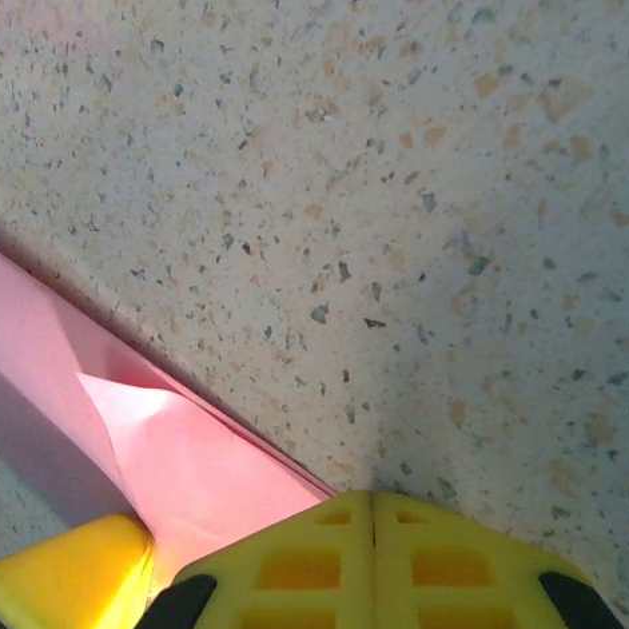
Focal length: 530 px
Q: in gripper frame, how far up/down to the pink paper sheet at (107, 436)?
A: down by 0.026 m
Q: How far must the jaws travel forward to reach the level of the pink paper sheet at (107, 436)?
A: 0.055 m
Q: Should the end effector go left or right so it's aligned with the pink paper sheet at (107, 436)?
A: left
